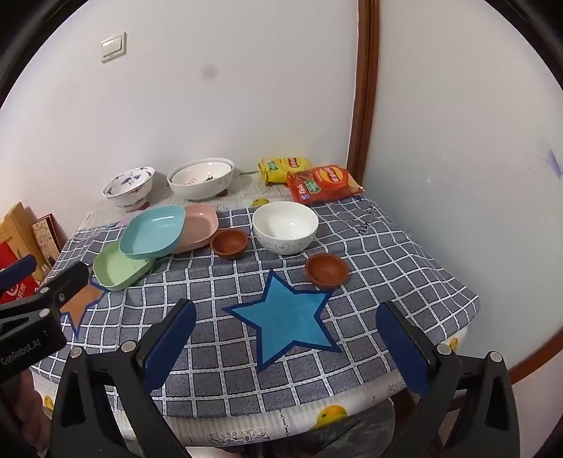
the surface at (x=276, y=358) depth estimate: 25.9 cm.
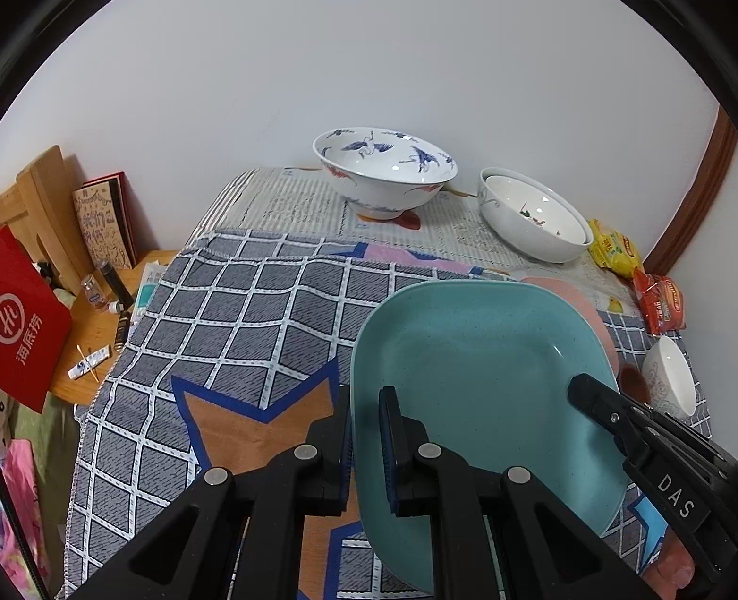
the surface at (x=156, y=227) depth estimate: 49.1 cm.
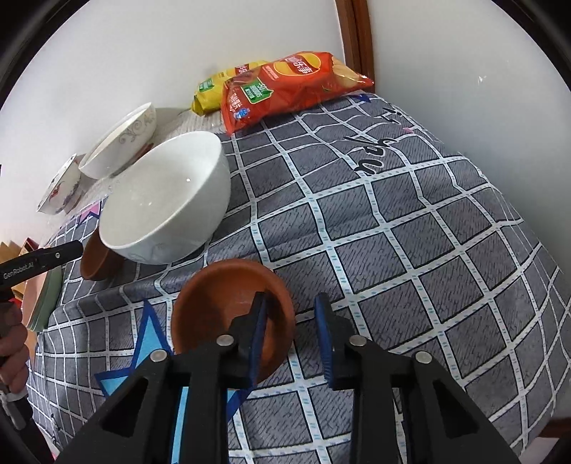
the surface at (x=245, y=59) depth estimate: 34.5 cm.
